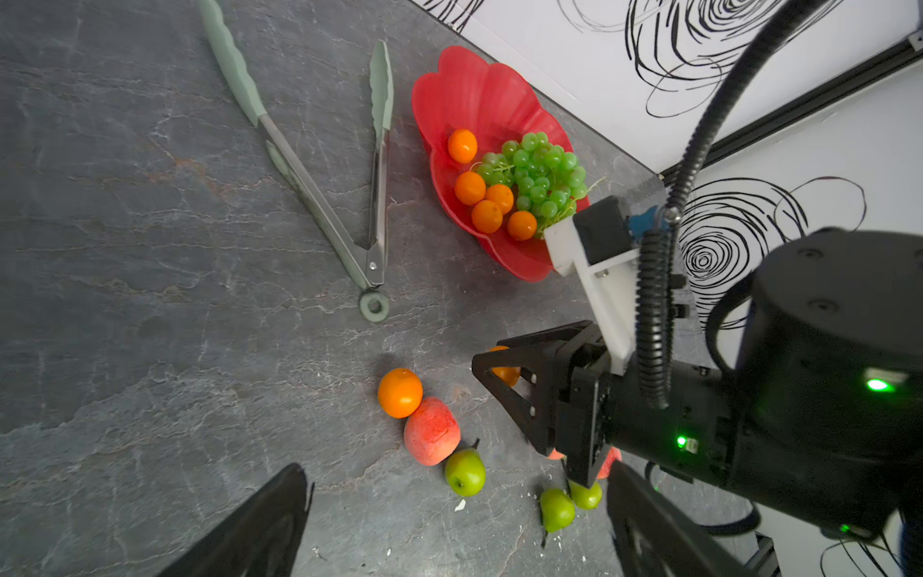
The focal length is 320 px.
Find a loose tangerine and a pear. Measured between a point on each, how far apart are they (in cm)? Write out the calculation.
Loose tangerine: at (399, 392), depth ≈ 23.2 cm
Pear: at (464, 471), depth ≈ 24.8 cm
Difference in the image plane ≈ 7.7 cm
Depth difference = 24.8 - 23.2 = 1.6 cm
Straight-line distance = sqrt(difference in the image plane^2 + depth difference^2) = sqrt(7.7^2 + 1.6^2) = 7.9 cm
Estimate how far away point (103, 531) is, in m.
0.157
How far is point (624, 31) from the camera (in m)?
0.495
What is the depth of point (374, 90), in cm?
31.5
